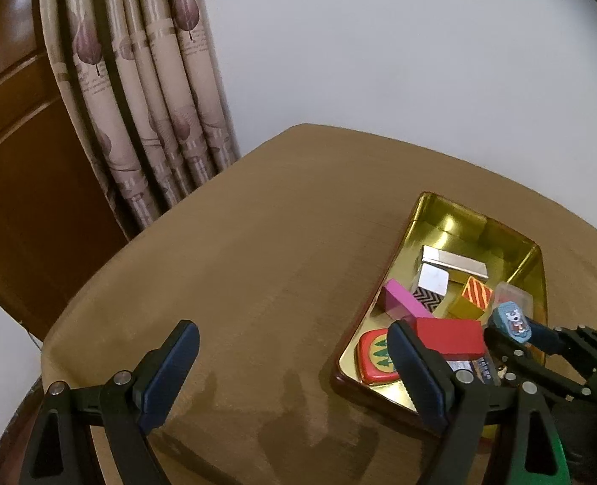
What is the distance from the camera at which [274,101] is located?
2.030 ft

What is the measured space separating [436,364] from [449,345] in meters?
0.099

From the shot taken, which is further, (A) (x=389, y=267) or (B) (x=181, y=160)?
(B) (x=181, y=160)

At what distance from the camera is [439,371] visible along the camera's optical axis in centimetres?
6.9

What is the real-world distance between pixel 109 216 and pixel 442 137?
804mm

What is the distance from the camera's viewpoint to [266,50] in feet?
1.700

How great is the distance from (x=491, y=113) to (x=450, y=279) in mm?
376

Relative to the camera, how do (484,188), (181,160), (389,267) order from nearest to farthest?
(389,267)
(484,188)
(181,160)

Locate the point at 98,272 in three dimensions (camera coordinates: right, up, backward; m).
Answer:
(-0.285, -0.040, -0.289)

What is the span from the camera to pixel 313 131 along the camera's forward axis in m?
0.557

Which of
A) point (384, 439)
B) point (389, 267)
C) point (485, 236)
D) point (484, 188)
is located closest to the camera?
point (384, 439)

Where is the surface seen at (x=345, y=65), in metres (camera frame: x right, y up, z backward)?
(0.102, 0.381, -0.462)

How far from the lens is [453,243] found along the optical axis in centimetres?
27.8

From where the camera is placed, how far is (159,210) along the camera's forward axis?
2.349ft

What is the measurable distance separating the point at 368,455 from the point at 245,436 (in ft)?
0.309

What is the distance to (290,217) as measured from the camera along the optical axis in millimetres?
336

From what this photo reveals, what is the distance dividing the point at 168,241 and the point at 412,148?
48.1 cm

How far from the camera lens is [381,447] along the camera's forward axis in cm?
14.2

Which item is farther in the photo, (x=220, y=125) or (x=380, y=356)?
(x=220, y=125)

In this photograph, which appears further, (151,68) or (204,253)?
(151,68)

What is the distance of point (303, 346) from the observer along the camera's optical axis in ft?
0.693

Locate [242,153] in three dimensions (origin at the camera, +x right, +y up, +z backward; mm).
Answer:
(-184, 294, -816)

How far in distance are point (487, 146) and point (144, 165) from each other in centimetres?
84.6
